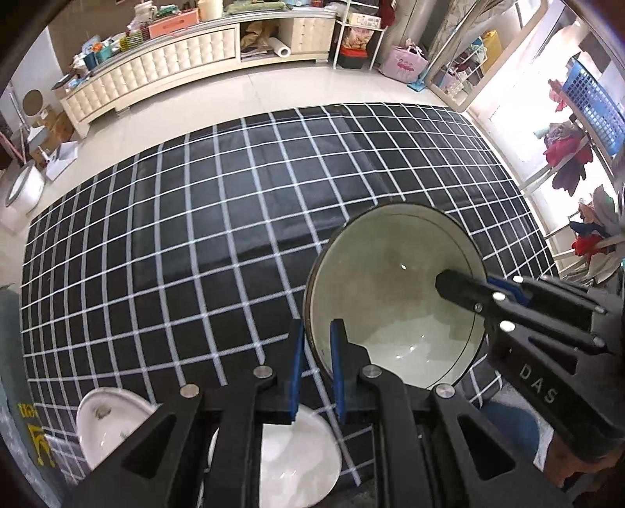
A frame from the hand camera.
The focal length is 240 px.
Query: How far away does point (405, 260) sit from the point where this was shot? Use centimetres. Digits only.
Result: 14.1
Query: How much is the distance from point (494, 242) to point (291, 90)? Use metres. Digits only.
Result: 1.230
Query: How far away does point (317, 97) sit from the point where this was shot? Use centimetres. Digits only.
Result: 105.7
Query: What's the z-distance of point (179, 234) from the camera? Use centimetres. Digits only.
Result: 27.7
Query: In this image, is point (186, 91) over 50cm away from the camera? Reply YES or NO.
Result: YES.
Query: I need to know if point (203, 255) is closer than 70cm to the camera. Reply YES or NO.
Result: YES.
